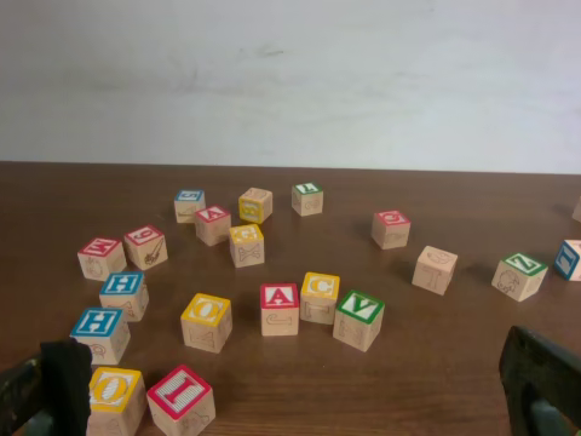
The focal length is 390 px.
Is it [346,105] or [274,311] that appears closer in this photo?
[274,311]

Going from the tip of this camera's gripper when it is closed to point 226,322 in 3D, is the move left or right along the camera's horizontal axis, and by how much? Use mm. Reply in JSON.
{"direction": "left", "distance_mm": 48}

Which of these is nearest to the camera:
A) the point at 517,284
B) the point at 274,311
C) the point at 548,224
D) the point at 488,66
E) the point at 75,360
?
the point at 75,360

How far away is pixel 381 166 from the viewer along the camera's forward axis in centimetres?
62.1

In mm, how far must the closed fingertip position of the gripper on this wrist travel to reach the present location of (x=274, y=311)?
219

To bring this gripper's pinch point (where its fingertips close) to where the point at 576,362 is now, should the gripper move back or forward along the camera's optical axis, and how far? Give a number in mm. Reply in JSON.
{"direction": "back", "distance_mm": 22}

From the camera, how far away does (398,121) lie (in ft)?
1.92

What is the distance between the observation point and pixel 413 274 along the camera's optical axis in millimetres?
398

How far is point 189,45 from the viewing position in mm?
537

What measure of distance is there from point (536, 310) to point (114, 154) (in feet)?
1.95

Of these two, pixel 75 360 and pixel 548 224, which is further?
pixel 548 224

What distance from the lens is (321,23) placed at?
52.2cm

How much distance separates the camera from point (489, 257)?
16.77 inches

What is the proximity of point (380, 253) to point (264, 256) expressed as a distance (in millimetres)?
126

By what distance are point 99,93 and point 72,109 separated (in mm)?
53

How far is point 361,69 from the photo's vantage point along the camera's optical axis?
1.805 feet

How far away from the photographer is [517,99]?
56.8 centimetres

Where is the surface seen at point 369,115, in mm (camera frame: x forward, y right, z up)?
(582, 116, 151)

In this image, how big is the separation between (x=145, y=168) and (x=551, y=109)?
0.61m

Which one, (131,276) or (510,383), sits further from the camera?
(131,276)

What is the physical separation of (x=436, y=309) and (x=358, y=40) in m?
0.37

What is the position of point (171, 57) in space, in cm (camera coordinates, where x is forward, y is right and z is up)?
(54.5, -16.7, 22.4)

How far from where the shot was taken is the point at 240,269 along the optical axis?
399 mm

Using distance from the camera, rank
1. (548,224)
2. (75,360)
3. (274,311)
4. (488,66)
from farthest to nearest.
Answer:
(488,66) → (548,224) → (274,311) → (75,360)

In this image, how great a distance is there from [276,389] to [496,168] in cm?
51.8

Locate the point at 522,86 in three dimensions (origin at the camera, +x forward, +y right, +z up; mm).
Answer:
(558, 328, 186)

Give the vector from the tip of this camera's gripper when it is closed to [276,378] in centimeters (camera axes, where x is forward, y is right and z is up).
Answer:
(19.3, -0.8, -8.4)
